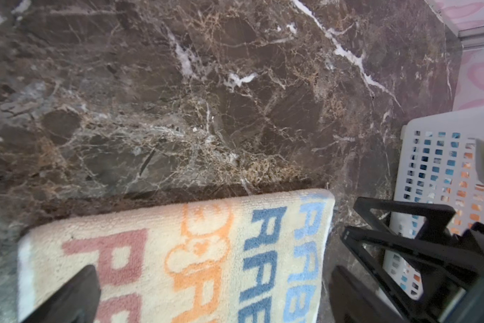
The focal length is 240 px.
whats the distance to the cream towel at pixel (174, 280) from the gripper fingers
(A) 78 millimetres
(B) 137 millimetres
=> A
